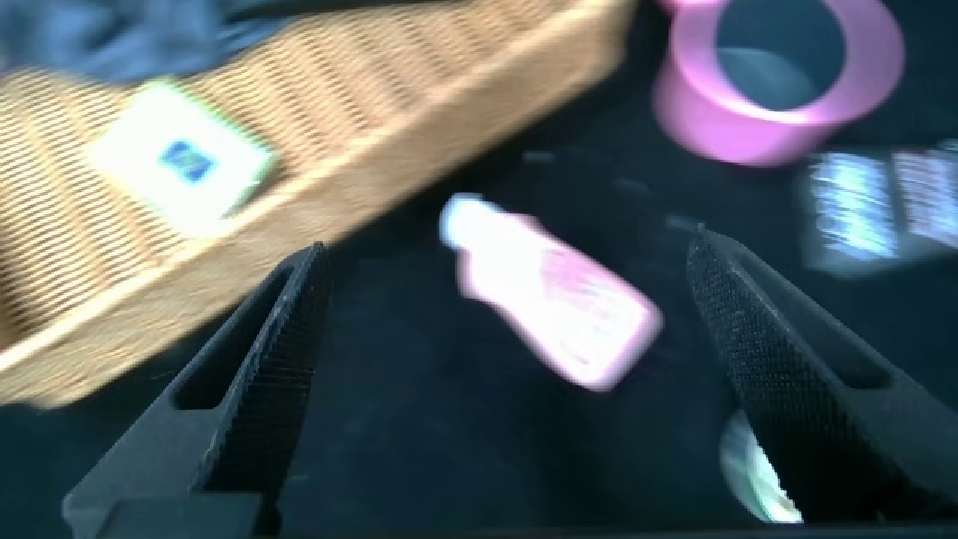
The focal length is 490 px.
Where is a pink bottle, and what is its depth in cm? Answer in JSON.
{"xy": [587, 322], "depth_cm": 23.4}
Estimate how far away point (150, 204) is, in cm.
26.9
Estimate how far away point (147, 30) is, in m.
0.299
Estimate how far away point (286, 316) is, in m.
0.093
